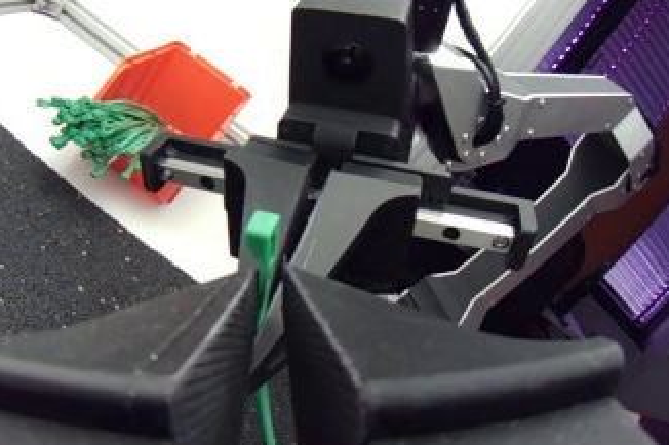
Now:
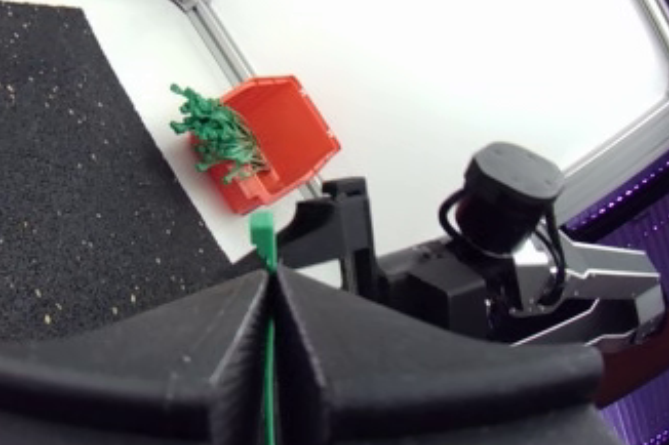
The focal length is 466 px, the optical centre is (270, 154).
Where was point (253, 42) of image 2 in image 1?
[129, 21]
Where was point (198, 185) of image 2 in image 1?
[105, 191]
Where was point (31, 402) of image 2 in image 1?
on the gripper
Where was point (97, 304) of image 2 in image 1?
hidden
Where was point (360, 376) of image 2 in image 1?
on the gripper
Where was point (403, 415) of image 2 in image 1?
on the gripper
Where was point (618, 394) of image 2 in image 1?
[633, 238]
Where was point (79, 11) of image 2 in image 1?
out of view
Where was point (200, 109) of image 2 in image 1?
[72, 115]
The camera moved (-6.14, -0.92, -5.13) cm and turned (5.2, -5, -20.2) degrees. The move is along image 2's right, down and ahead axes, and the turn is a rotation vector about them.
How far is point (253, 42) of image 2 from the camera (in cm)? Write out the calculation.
Same point in image 1: (129, 21)
Lens distortion: too large to triangulate
Depth by eye ≈ 88.3 cm
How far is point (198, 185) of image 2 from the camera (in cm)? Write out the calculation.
Same point in image 1: (105, 191)
Lens distortion: too large to triangulate
Depth by eye ≈ 57.9 cm
